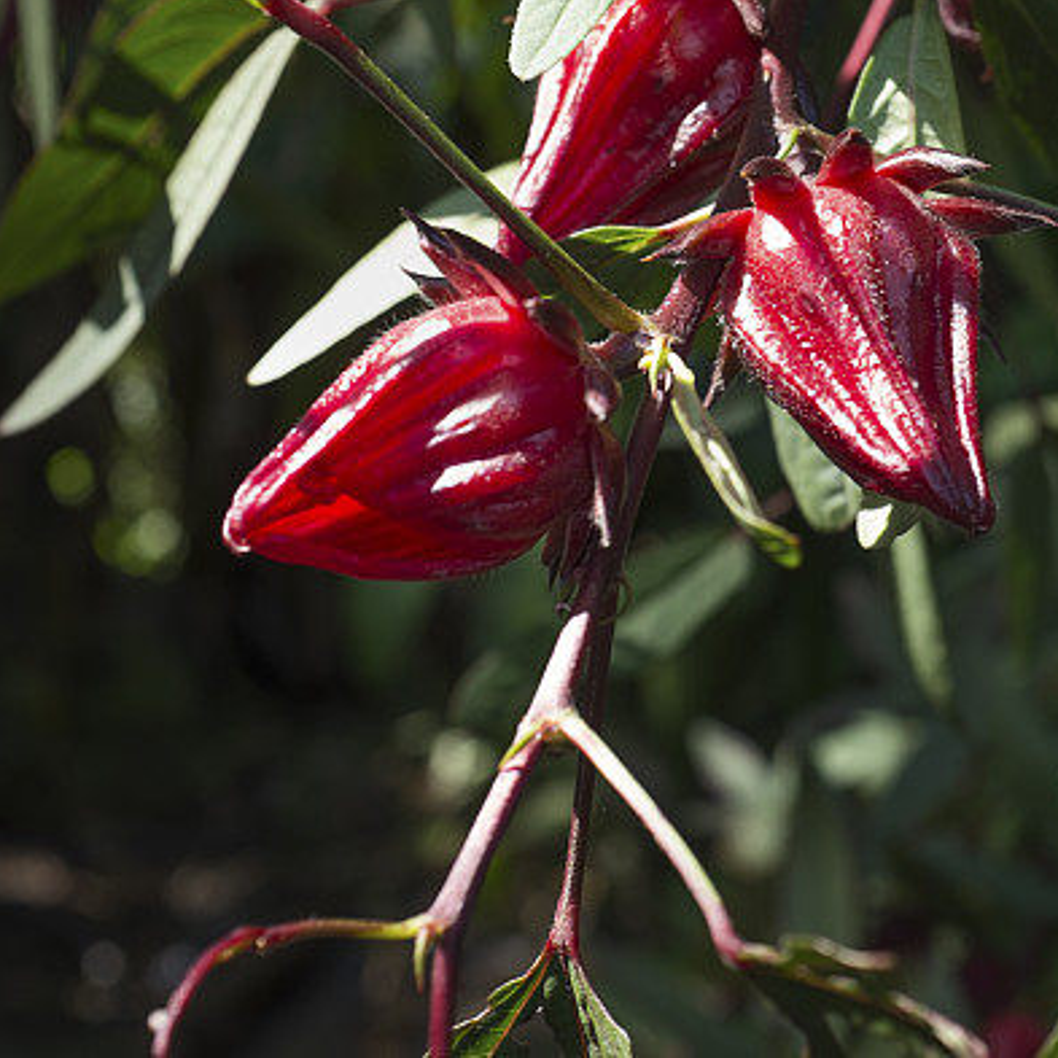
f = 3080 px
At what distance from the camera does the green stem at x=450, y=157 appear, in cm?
Looks like 32.0 centimeters.
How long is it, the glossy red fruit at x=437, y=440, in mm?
It's about 41 millimeters long.
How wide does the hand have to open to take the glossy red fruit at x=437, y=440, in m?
0.026 meters
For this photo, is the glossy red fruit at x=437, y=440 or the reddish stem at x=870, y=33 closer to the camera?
The glossy red fruit, it seems.
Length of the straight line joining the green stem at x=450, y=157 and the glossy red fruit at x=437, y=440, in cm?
Somewhere around 2.9 centimeters.
